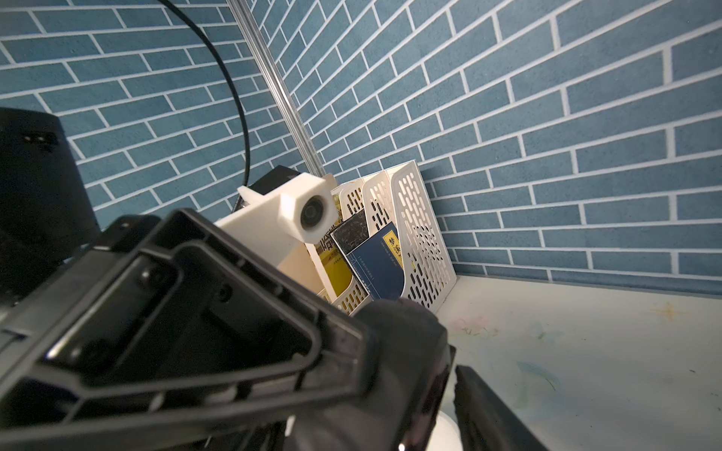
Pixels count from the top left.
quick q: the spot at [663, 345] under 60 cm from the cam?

yep

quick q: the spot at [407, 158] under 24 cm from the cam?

nope

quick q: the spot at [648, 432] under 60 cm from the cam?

yep

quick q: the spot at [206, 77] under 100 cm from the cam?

yep

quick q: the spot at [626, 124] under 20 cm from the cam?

nope

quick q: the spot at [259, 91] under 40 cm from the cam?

nope

